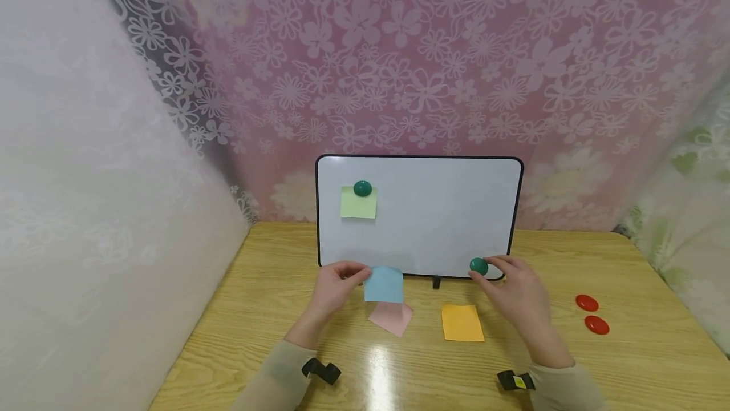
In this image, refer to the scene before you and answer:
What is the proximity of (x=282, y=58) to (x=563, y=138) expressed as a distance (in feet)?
1.804

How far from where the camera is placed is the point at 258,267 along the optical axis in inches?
27.60

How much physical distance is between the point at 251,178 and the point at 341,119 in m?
0.295

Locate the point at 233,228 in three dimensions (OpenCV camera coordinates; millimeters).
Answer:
(-308, 62, 678)

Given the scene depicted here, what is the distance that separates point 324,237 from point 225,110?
0.361 m

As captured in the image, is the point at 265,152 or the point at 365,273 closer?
the point at 365,273

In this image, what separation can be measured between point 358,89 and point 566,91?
36.3 centimetres

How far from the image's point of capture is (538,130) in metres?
0.530

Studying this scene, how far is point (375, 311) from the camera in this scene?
0.579 metres

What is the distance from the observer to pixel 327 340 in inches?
21.78

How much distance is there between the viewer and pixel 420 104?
1.691ft

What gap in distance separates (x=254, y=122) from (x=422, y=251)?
18.05 inches

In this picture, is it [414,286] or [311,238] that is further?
[311,238]

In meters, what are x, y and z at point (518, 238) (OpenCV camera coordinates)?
(0.408, 0.093, 0.695)

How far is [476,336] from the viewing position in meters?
0.527

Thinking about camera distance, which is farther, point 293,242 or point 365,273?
point 293,242

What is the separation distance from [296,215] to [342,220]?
0.240m

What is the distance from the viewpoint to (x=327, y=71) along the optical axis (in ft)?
1.563

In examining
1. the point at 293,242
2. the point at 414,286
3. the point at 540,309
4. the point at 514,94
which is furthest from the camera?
the point at 293,242

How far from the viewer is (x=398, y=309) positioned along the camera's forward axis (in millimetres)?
573

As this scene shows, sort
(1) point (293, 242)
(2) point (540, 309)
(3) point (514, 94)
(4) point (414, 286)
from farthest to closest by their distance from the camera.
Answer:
(1) point (293, 242), (4) point (414, 286), (3) point (514, 94), (2) point (540, 309)

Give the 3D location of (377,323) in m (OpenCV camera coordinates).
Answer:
(0.040, 0.267, 0.561)

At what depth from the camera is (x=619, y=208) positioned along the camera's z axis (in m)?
0.646
